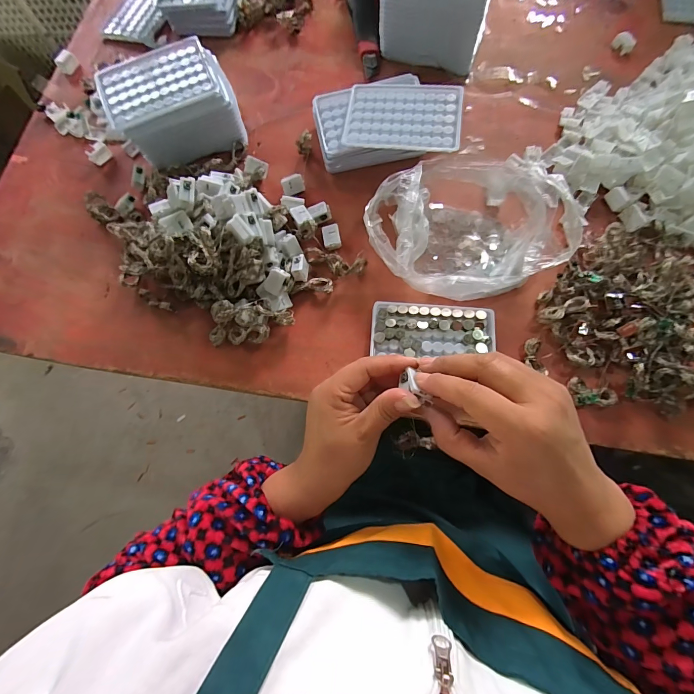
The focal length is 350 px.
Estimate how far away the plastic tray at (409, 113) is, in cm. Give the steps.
Opposite edges: (346, 115), (461, 120)
Actual size ≈ 13.2 cm
Size in the image = √((461 − 346)² + (120 − 115)²) = 115 px
Depth = focal length × actual size ÷ size in the image = 350 × 13.2 ÷ 115 = 40.2 cm
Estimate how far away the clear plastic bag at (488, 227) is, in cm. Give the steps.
Opposite edges: (364, 227), (586, 223)
Actual size ≈ 24.6 cm
Size in the image = √((586 − 364)² + (227 − 223)²) = 222 px
Depth = focal length × actual size ÷ size in the image = 350 × 24.6 ÷ 222 = 38.8 cm
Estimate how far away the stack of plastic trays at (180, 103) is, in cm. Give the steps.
Opposite edges: (111, 128), (231, 84)
Actual size ≈ 16.0 cm
Size in the image = √((231 − 111)² + (128 − 84)²) = 128 px
Depth = focal length × actual size ÷ size in the image = 350 × 16.0 ÷ 128 = 43.8 cm
